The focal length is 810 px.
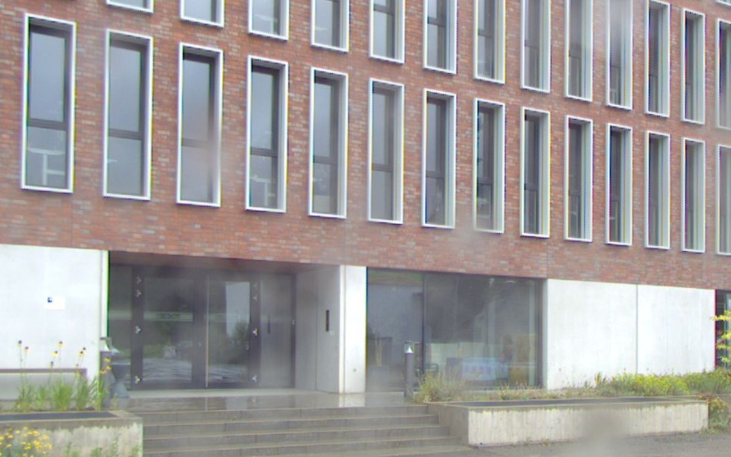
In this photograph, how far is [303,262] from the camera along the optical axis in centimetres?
1837

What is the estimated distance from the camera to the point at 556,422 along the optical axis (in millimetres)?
13682

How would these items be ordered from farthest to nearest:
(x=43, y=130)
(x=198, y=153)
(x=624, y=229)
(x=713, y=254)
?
(x=713, y=254), (x=624, y=229), (x=198, y=153), (x=43, y=130)

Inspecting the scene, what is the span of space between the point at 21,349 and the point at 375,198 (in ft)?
25.7

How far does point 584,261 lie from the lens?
2003 cm

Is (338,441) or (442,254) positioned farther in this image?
(442,254)

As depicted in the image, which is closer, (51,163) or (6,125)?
(6,125)

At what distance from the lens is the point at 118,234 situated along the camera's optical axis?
15.0 meters

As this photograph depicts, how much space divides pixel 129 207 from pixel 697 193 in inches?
596

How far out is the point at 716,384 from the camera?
16993mm

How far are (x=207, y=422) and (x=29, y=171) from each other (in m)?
7.84

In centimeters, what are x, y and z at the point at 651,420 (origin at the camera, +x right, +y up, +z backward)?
(535, -345, -1468)

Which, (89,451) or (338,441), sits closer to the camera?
(89,451)

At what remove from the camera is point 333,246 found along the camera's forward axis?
1696 cm

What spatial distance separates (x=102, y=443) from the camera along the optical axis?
33.3 feet

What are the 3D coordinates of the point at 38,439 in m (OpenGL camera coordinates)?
(-4.02, -2.49, -9.81)

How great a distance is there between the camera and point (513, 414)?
13.2 meters

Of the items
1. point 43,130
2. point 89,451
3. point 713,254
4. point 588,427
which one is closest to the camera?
point 89,451

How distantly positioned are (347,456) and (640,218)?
42.9ft

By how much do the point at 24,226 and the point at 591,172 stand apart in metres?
13.3

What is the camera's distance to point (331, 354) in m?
16.8

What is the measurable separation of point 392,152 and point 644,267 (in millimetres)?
7824

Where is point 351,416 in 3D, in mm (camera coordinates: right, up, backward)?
(-221, -2907, -12777)
